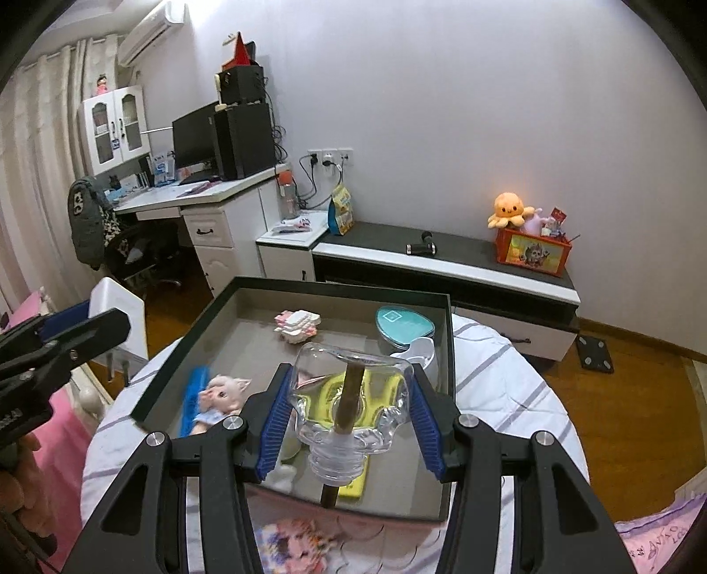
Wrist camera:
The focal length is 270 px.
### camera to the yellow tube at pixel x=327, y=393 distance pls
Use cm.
That's 10.4 cm.

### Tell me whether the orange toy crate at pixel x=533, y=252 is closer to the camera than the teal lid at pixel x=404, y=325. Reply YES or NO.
NO

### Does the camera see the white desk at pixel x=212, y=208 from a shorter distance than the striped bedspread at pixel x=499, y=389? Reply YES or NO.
NO

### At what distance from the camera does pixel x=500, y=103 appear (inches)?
Roughly 30.5 in.

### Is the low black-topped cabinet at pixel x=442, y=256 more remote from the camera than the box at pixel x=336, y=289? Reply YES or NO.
YES

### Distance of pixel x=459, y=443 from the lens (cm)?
About 6.9 cm from the camera.

